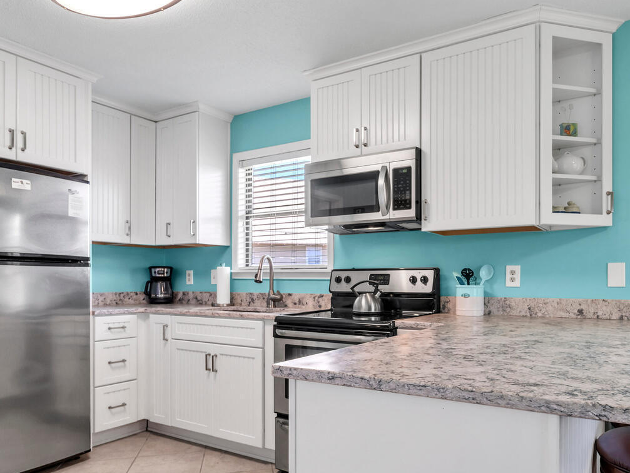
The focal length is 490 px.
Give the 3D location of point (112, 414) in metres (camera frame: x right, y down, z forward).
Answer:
(-1.33, 1.21, 3.40)

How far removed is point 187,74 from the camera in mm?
3413

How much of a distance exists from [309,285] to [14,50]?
7.07 feet

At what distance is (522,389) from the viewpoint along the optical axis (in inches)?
30.6

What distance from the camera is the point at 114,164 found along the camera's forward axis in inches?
157

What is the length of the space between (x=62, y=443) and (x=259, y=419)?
44.5 inches

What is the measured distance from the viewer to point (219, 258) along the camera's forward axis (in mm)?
4156

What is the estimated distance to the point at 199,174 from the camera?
12.8 feet

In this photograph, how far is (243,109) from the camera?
4069mm

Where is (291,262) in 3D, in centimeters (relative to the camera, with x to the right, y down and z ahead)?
(-16, 21, 375)

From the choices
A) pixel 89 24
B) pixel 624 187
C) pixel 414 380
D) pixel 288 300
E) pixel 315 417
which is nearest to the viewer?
pixel 414 380

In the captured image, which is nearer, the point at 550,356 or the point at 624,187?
the point at 550,356

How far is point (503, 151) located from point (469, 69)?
1.57ft

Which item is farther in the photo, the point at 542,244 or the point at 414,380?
the point at 542,244

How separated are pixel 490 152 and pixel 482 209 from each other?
286 millimetres

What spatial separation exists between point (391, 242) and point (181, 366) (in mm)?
1647

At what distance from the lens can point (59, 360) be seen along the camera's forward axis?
3012mm

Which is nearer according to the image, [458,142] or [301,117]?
[458,142]

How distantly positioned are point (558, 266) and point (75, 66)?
10.2 ft

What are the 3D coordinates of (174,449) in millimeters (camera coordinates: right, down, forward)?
(-903, 1415, 3265)

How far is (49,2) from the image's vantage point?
2658 mm

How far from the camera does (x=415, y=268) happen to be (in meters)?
2.95

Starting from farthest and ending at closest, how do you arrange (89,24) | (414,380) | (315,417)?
1. (89,24)
2. (315,417)
3. (414,380)
